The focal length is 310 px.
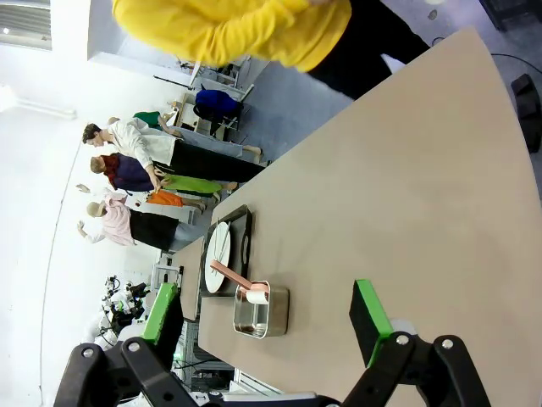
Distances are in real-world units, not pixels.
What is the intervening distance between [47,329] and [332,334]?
184.89 inches

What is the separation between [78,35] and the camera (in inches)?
112.29

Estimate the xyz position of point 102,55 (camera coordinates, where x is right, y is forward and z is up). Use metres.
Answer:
(-2.428, 3.560, 2.182)

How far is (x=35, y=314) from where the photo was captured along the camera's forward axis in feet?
10.974

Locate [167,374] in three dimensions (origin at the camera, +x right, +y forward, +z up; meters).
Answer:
(-0.031, 0.077, -0.049)

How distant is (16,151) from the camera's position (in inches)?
144.08

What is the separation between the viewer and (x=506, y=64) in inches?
37.65

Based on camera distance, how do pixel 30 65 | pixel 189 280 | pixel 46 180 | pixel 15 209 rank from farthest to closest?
1. pixel 46 180
2. pixel 15 209
3. pixel 30 65
4. pixel 189 280

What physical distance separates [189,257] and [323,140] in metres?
1.970

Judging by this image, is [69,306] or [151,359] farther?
[69,306]

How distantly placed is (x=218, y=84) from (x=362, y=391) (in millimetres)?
5013

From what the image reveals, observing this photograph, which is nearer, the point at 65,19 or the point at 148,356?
the point at 148,356

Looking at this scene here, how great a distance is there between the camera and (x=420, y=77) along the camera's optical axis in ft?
1.472

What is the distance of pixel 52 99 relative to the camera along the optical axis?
12.853 feet

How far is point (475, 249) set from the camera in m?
0.318

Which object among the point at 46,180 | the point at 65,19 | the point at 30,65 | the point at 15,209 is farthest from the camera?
the point at 46,180

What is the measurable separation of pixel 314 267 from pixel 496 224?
1.213 ft

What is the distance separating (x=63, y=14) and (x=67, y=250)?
3.276 meters

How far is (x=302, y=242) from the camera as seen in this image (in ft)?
2.165

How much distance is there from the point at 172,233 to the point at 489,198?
329.1cm

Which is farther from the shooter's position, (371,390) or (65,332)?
(65,332)

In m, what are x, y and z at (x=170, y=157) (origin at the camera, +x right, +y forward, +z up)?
(-0.889, 2.566, 0.443)

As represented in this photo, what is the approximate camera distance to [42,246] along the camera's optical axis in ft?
12.027
